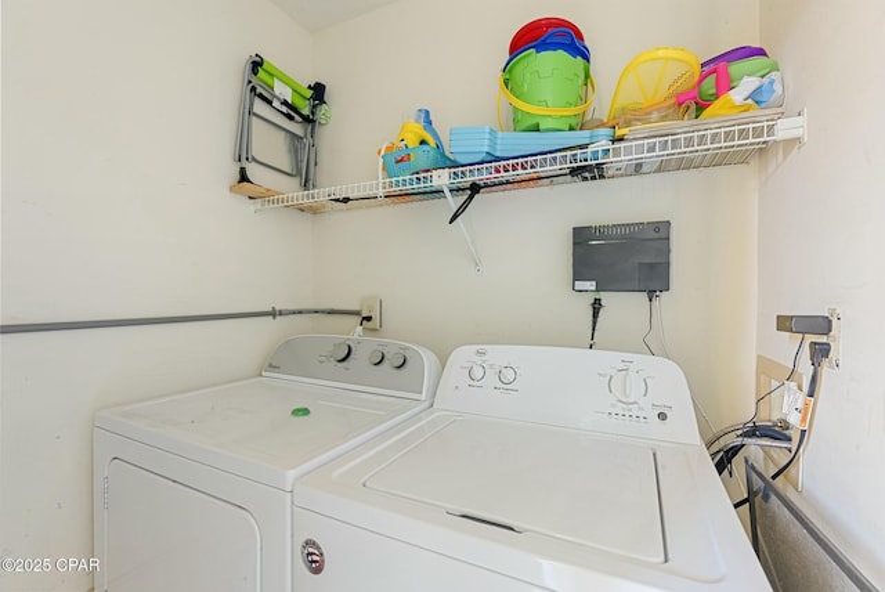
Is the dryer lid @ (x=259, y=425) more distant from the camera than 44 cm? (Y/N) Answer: Y
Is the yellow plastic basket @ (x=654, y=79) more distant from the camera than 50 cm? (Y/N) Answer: Y
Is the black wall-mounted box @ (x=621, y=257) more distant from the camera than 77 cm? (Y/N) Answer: Y
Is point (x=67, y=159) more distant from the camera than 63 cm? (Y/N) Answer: Y
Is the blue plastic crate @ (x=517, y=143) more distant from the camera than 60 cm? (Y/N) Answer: Y
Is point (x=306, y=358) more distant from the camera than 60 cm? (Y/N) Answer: Y
